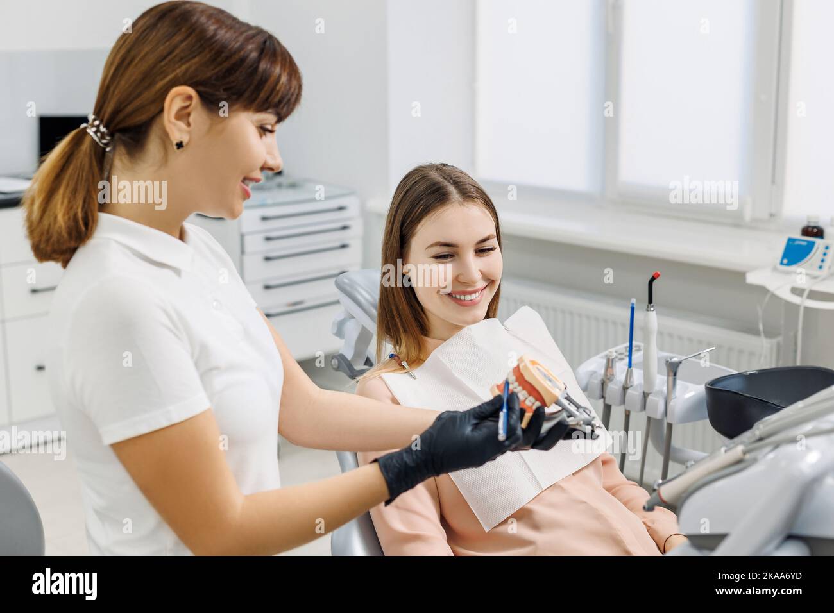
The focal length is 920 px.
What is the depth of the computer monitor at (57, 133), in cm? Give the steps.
Edges: (37, 120), (87, 120)
Actual size ≈ 19.8 cm
Size in the image = 87 - 37 = 50 px
Distance from the camera = focal length * actual size / size in the image = 920 * 19.8 / 50 = 364.3 cm
